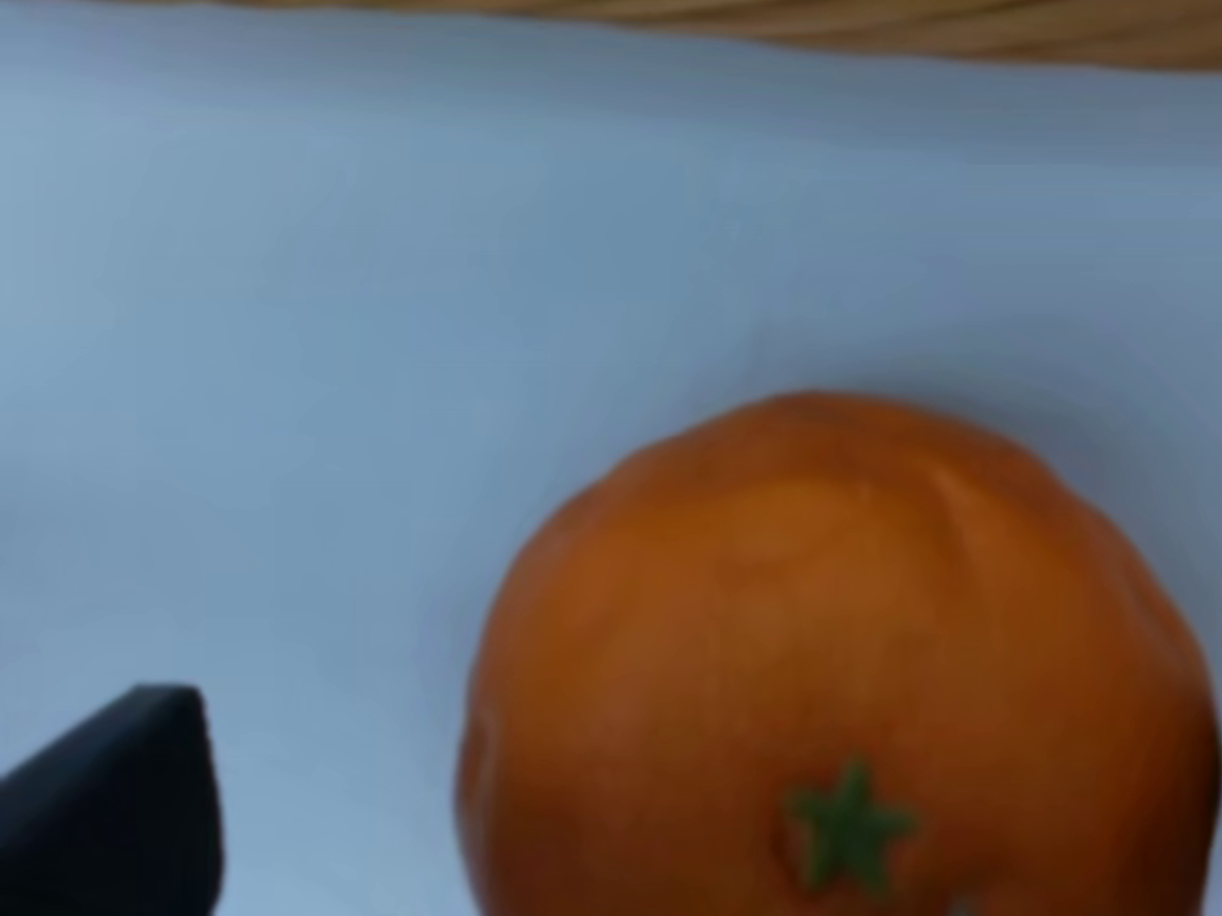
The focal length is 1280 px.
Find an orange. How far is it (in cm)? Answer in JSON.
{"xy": [837, 638], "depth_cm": 10.9}
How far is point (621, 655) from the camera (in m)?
0.11
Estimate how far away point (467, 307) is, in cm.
18.1
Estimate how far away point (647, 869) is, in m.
0.11
